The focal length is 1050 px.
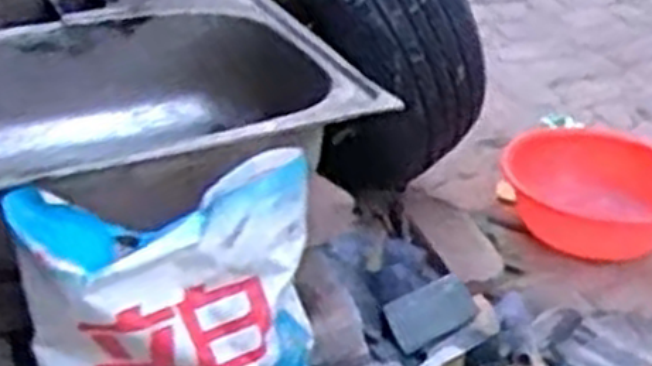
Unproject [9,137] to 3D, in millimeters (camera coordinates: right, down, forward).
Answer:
(-389, -57, 1356)

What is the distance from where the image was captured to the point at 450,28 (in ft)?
5.161

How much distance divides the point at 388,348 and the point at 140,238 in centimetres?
59.4

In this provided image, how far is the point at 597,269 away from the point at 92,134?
3.148 feet

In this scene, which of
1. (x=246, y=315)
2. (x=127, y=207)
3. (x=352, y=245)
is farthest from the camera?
(x=352, y=245)

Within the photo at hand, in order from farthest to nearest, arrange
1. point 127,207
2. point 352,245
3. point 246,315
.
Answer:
point 352,245, point 127,207, point 246,315

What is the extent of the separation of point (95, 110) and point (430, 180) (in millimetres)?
879

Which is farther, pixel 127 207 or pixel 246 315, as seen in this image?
pixel 127 207

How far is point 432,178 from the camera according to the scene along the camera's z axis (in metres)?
2.125

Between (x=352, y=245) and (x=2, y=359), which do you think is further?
(x=352, y=245)

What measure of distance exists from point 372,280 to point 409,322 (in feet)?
0.317

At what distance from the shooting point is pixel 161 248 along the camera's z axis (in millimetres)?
995

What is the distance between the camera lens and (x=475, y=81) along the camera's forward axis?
5.516ft

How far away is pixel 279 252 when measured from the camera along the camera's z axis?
1040 millimetres

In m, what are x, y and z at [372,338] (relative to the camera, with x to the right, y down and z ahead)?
(0.067, 0.219, 1.492)

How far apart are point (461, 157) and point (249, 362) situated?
4.061 ft

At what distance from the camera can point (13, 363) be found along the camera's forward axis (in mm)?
1152

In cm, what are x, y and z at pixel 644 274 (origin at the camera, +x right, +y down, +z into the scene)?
(57.4, 16.6, 185.8)

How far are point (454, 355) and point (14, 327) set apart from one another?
1.981 feet

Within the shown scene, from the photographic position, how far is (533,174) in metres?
2.019

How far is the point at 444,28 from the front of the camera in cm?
157.0

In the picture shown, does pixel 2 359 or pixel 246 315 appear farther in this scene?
pixel 2 359

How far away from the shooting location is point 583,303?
1784 mm
